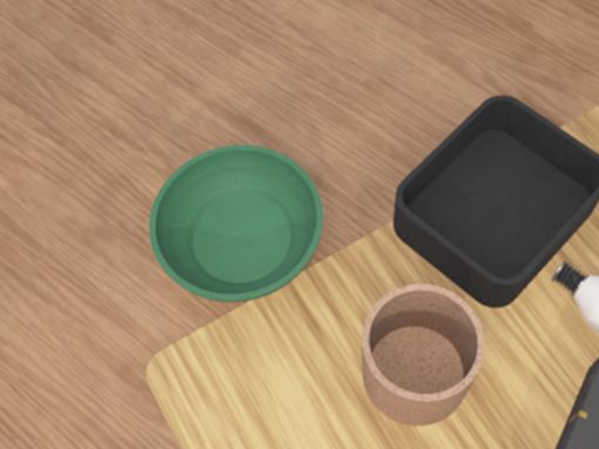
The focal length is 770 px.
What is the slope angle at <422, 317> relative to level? 89°.
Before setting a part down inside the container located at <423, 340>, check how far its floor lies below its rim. 4.9 cm.
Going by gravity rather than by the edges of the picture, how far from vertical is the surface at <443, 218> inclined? 90°.
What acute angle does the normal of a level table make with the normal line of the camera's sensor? 27°.
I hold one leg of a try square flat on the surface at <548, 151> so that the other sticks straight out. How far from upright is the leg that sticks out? 90°.
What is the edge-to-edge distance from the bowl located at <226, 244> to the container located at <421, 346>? 4.5 cm.
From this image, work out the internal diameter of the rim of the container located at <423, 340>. 4.9 cm.
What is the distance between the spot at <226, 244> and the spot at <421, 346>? 11.8 cm.
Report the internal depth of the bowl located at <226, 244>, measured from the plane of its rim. 2.3 cm.
